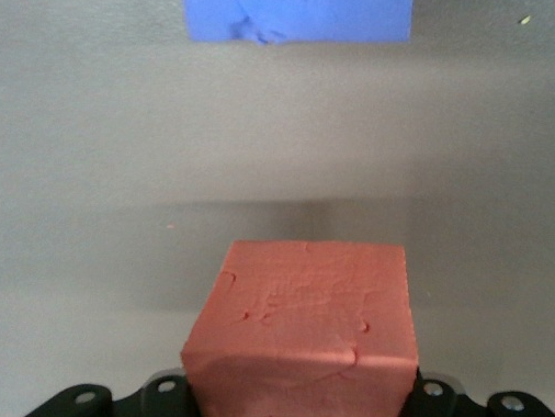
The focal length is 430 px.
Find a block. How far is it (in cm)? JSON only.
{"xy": [299, 357], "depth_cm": 11.3}
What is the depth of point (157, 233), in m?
0.212
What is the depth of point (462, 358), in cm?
24.5
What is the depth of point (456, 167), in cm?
19.3
